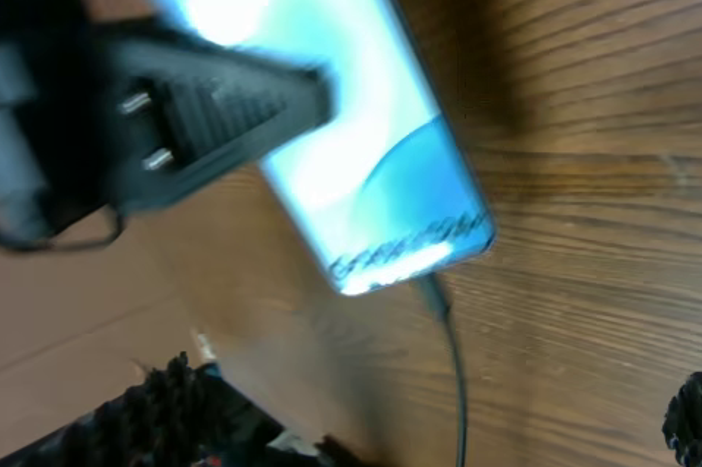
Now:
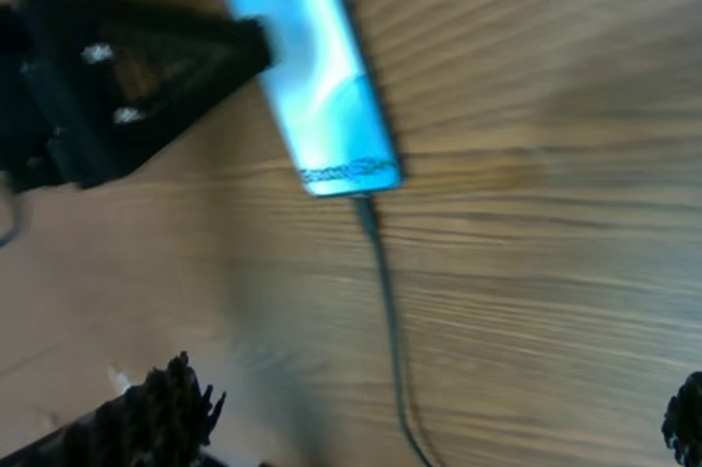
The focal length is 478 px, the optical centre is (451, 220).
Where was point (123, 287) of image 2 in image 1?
[214, 254]
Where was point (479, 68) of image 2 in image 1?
[616, 70]
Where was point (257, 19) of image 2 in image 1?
moved
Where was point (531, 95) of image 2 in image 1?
[671, 102]
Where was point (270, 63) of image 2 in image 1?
moved
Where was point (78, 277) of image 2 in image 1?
[173, 240]
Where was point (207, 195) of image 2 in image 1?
hidden
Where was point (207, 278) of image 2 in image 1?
[296, 255]
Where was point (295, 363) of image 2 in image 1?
[372, 346]
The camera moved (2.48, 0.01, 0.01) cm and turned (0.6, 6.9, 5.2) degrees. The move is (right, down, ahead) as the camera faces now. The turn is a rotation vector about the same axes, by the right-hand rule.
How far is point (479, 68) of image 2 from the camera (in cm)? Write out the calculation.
In image 1: (616, 70)
Lens distortion: small
With the camera's turn undone = (616, 70) rotated by (-0.6, -6.9, -5.2) degrees = (540, 69)
Disparity in x = 540 - 479 = 61 px
Pixels from centre = 540 - 451 = 89 px
Depth = (focal length · move right - pixels from centre · move ahead) / disparity = (478 · 2.48 - 89 · 0.01) / 61 = (1185.44 - 0.89) / 61 = 1184.55 / 61 = 19.4 cm
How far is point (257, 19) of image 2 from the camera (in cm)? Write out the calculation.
In image 1: it moved, so can't triangulate
Estimated depth ≈ 19.1 cm
